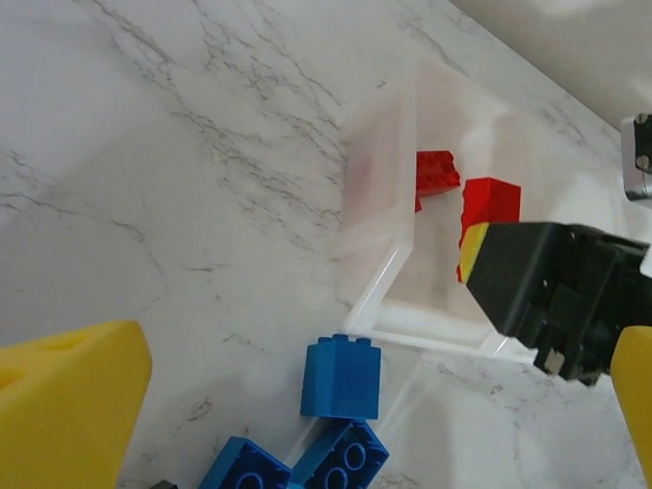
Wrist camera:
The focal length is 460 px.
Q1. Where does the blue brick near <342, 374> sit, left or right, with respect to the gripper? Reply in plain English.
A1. In this image, the blue brick near <342, 374> sits on the gripper's left.

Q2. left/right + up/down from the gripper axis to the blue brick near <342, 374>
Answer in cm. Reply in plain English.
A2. The sideways and vertical offset from the gripper's axis to the blue brick near <342, 374> is 2.1 cm to the left and 12.7 cm down.

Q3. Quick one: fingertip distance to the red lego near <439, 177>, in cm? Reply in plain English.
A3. The red lego near <439, 177> is located 27.4 cm from the end effector's fingertips.

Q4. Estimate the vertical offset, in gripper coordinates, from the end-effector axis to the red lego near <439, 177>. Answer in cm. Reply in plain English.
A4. The up/down move of the end effector in its own frame that lines it up with the red lego near <439, 177> is 8.7 cm down.

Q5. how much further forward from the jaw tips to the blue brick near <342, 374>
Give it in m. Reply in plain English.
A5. The approach-axis offset between the TCP and the blue brick near <342, 374> is 0.101 m.

